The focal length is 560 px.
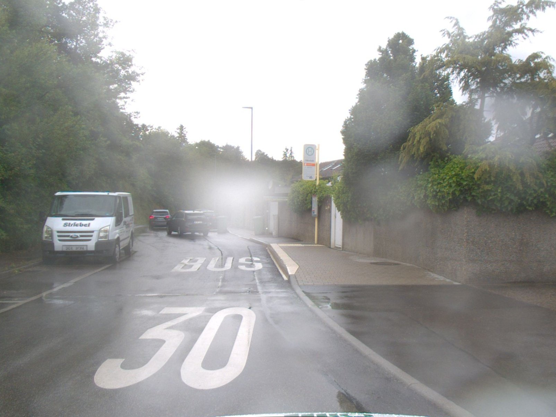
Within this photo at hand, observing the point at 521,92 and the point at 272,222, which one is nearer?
the point at 521,92

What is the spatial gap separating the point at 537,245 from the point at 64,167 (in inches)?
635

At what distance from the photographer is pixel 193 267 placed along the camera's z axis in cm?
1463

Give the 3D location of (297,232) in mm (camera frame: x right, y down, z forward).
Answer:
(887, 1027, 25381)

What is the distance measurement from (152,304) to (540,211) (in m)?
7.80

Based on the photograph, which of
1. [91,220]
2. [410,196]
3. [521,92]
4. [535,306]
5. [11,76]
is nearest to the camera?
[535,306]

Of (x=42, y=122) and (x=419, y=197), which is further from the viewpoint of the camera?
(x=42, y=122)

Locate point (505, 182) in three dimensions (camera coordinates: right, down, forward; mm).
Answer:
(4431, -486, 10761)

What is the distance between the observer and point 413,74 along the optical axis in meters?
15.3

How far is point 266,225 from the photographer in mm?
33213

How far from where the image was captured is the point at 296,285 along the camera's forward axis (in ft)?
35.7

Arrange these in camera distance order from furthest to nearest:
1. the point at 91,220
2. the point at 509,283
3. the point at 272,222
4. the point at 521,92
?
the point at 272,222
the point at 91,220
the point at 521,92
the point at 509,283

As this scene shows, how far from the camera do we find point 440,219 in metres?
12.2

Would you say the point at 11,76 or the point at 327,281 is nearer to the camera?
the point at 327,281

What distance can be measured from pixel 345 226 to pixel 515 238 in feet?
26.2

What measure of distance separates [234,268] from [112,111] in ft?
61.1

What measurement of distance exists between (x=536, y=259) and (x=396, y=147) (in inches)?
164

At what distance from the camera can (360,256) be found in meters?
15.5

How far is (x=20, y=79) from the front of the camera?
734 inches

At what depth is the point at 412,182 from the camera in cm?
1337

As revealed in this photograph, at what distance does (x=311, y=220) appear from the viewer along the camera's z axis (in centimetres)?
2306

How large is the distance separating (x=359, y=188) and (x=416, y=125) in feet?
11.1

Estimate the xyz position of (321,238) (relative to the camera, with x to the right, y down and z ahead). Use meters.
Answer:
(1.67, 1.09, 21.65)
